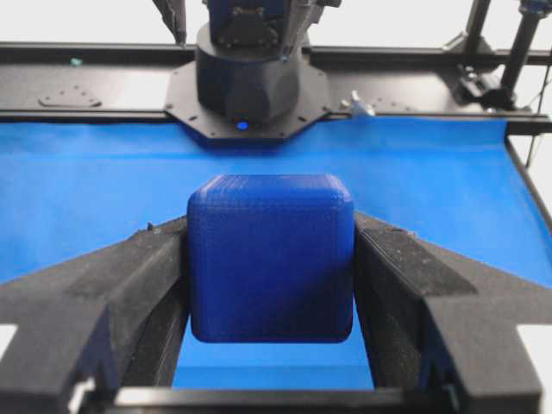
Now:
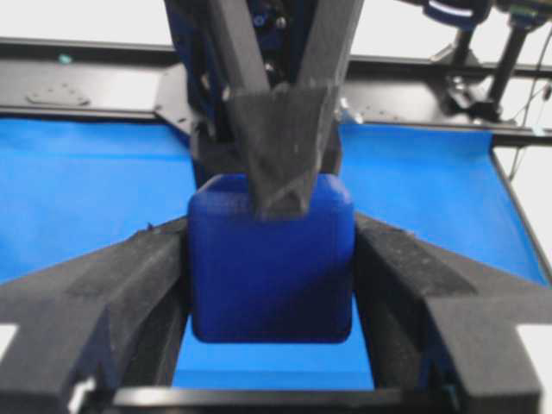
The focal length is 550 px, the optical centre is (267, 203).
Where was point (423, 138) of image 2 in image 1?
[436, 129]
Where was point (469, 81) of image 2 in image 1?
[482, 69]
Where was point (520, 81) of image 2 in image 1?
[534, 67]
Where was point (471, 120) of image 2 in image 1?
[484, 108]
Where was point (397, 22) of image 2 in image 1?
[407, 12]
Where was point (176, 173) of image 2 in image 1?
[188, 172]
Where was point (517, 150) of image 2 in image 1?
[533, 138]
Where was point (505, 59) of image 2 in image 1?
[518, 45]
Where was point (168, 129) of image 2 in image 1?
[181, 129]
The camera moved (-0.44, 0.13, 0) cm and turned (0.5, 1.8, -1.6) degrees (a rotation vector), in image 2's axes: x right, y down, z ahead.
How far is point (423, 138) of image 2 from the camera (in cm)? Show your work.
Match in image 1: (436, 129)
Lens distortion: small
Without the rotation = (436, 129) rotated by (-0.5, -1.8, 1.6) degrees = (419, 139)
Shift in x = 419 - 423 = -4 px, too small to triangulate
Estimated depth: about 65.3 cm
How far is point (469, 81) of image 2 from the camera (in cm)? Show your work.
Match in image 1: (482, 69)
Lens distortion: small
Without the rotation = (482, 69) rotated by (-0.5, -1.8, 1.6) degrees = (465, 81)
Shift in x = 465 - 469 = -4 px, too small to triangulate
Estimated depth: about 79.7 cm
